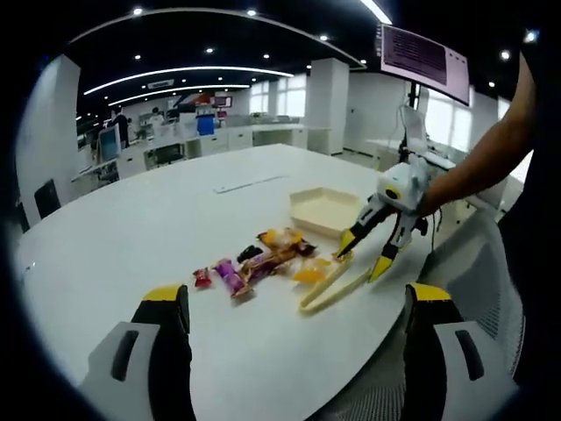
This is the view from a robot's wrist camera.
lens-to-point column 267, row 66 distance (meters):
4.51
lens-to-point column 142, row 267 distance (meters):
0.26
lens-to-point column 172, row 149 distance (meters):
2.60
